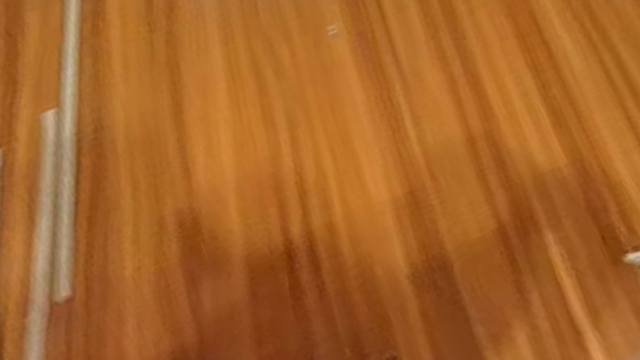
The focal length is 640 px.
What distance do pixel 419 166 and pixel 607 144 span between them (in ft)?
0.733

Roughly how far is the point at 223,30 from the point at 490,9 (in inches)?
13.77

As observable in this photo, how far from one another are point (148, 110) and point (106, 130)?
2.06 inches

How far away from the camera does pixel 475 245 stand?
2.269 ft

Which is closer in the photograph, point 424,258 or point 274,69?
point 424,258

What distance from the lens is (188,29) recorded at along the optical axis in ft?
2.588

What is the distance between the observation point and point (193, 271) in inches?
25.72

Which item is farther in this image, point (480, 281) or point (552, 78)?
point (552, 78)

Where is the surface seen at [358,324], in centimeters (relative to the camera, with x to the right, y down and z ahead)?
(3.6, 14.1, 64.3)

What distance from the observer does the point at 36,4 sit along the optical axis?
789 millimetres

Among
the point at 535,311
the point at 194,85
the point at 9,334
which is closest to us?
the point at 9,334

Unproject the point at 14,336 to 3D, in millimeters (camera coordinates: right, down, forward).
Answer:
(-292, 148, 604)

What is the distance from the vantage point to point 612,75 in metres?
0.813

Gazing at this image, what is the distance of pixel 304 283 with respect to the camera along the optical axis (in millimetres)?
656

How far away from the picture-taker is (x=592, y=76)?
2.661 ft

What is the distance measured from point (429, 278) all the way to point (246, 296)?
18.8 centimetres

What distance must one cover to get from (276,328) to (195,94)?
289 millimetres

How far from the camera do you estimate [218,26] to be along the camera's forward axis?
2.609ft

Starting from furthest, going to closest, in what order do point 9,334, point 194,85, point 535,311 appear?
point 194,85
point 535,311
point 9,334

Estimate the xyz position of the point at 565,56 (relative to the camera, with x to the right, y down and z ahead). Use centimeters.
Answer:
(30.6, -15.6, 81.9)

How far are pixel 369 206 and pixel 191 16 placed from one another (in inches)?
13.22

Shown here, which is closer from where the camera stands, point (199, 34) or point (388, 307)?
point (388, 307)

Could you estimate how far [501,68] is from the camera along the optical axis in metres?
0.801
